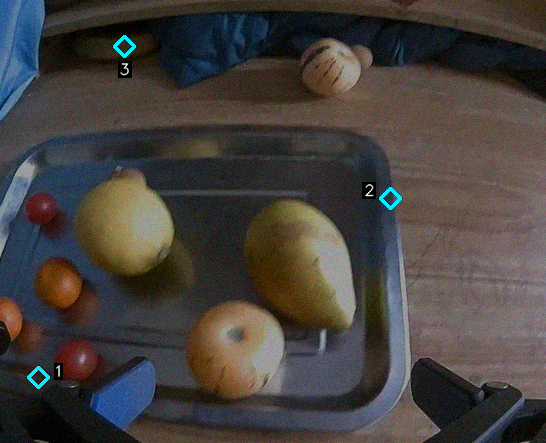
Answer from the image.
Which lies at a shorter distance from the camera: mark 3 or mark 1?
Going with mark 1.
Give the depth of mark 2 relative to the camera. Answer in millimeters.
Roughly 247 millimetres from the viewpoint.
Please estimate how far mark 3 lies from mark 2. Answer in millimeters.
Approximately 312 millimetres.
